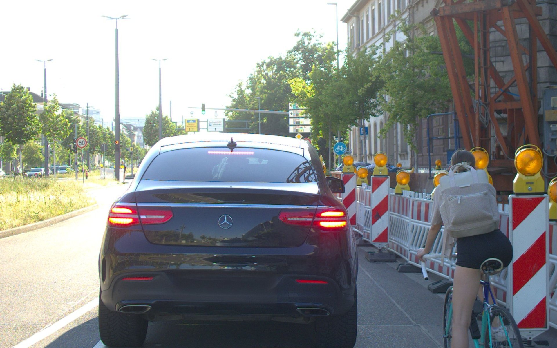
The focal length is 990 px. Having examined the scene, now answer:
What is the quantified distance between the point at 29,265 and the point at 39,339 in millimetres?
5908

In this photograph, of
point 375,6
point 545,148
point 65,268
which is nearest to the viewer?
point 65,268

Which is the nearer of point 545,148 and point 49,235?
point 545,148

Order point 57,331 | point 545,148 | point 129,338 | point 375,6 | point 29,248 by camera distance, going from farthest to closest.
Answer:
point 375,6 → point 29,248 → point 545,148 → point 57,331 → point 129,338

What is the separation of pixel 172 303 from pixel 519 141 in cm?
1000

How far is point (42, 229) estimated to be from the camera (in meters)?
21.0

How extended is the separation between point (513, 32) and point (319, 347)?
11.1 metres

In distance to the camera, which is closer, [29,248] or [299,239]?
[299,239]

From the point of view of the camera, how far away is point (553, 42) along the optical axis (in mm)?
15313

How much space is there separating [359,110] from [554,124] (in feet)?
90.2

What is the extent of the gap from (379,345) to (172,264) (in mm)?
2269

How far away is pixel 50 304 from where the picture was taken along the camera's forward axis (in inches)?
406

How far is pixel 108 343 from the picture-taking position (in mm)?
7510

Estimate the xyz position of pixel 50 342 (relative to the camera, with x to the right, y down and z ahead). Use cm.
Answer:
(-188, 142, 827)

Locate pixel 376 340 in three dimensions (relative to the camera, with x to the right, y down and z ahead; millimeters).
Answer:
(861, 1461, 8585)

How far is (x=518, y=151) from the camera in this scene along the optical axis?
15.9 meters

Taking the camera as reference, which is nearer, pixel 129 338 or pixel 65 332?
pixel 129 338

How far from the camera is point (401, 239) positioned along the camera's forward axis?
15335 mm

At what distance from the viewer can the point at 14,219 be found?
2260cm

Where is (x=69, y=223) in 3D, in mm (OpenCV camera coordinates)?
(-4844, 1232, 23288)

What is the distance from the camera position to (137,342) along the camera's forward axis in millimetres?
7412

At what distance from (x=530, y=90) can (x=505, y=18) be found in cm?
164

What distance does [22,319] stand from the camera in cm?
945
